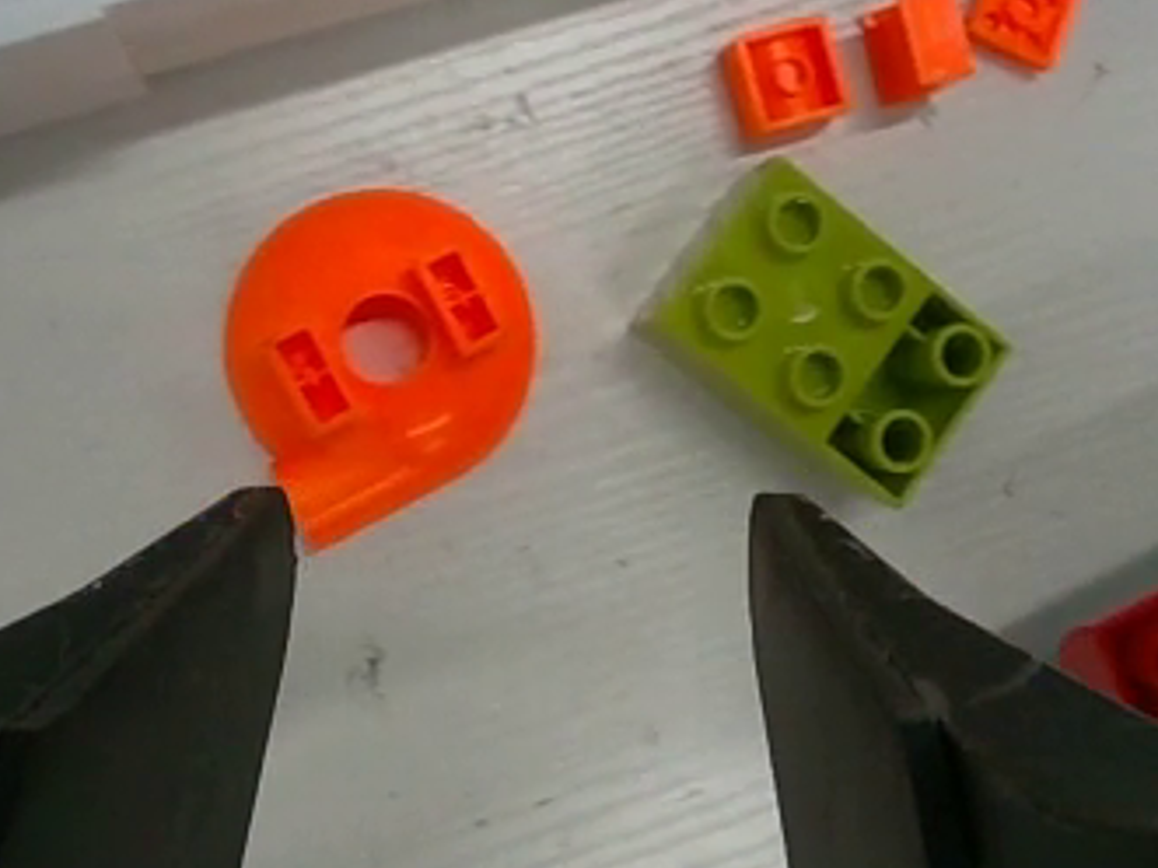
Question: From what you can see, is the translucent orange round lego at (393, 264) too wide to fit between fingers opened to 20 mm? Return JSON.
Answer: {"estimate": true}

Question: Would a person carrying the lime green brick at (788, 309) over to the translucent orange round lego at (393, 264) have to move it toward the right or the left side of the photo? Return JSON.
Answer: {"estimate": "left"}

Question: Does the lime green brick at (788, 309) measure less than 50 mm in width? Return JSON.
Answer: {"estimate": true}

